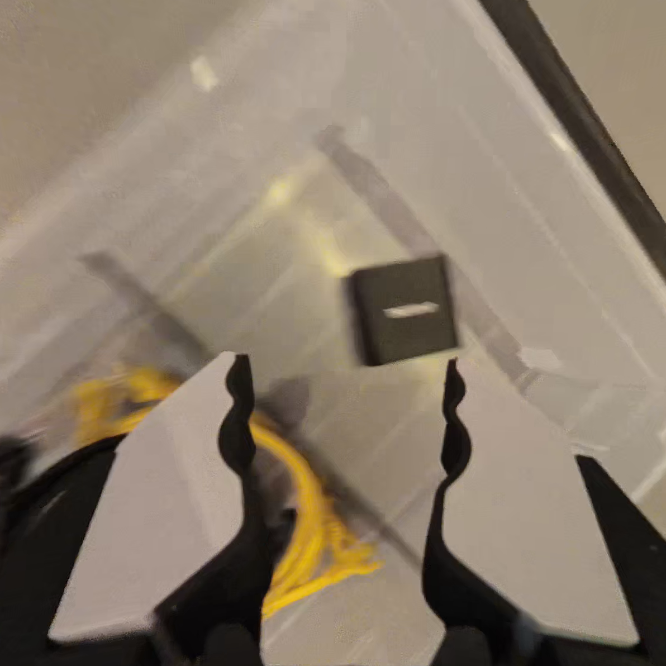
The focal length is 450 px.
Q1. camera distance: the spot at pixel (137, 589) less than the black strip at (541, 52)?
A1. yep

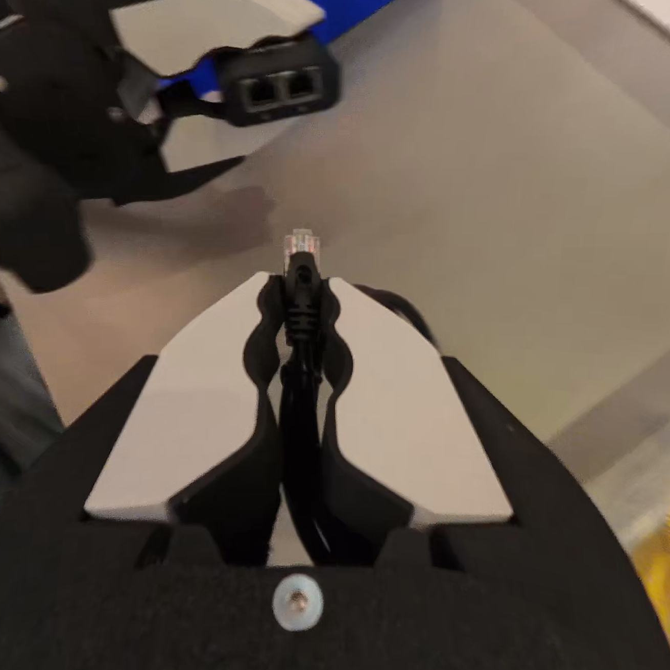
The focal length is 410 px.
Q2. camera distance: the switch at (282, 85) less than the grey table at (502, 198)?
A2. yep

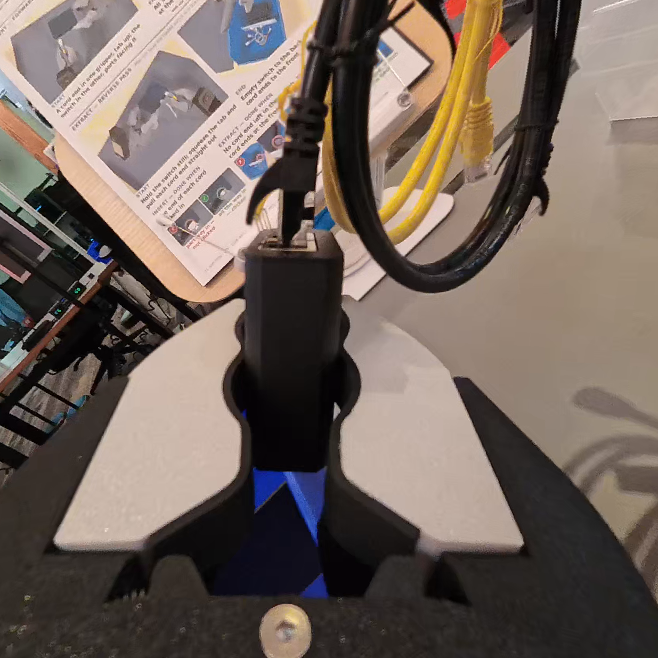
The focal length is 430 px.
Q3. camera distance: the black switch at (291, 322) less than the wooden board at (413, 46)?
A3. yep

